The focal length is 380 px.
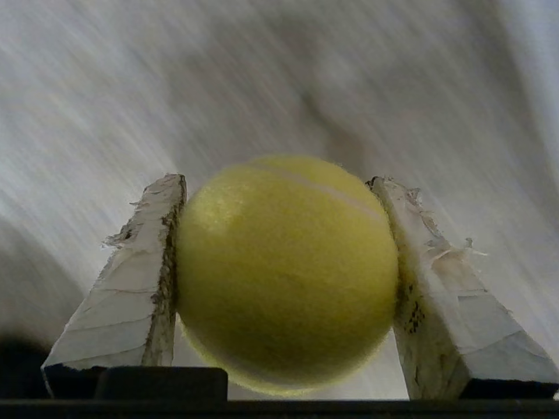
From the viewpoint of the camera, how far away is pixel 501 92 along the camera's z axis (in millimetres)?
154

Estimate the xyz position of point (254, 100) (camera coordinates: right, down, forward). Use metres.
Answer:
(-0.013, -0.051, 0.174)

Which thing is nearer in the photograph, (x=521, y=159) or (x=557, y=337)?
(x=521, y=159)

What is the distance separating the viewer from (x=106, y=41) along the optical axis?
0.559ft

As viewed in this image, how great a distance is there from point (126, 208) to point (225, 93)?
0.344 feet

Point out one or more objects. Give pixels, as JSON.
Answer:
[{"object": "yellow-green tennis ball", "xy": [287, 273]}]

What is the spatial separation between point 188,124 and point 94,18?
0.209ft

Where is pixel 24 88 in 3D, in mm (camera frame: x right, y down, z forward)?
(-141, -67, 193)

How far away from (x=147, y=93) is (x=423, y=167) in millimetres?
138

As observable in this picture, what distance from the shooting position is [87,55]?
0.577ft

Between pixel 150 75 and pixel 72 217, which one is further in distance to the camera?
pixel 72 217

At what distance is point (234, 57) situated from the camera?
16.5 cm

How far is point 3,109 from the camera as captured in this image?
20.3 cm

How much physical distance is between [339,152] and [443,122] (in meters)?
0.046

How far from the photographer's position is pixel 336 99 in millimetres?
168

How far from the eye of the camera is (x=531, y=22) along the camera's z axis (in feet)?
0.455

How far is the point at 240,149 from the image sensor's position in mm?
190

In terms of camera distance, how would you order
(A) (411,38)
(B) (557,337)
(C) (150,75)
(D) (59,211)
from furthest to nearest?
(D) (59,211), (B) (557,337), (C) (150,75), (A) (411,38)
